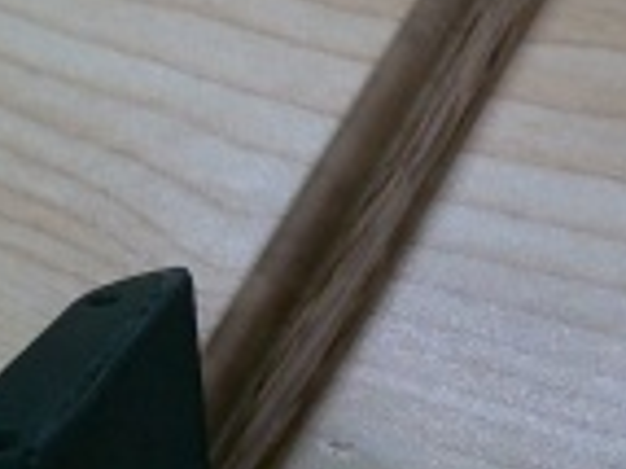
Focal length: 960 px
I want to know how far the spot at pixel (404, 352) is from the camera. It's 116 millimetres away.
Find the depth of the spot at pixel (536, 304). 117 millimetres.
Camera distance of the spot at pixel (247, 199)? Estimated at 131 millimetres.
If you measured from the camera, would the spot at pixel (313, 422) or the spot at pixel (19, 230) be closer? The spot at pixel (313, 422) is closer.
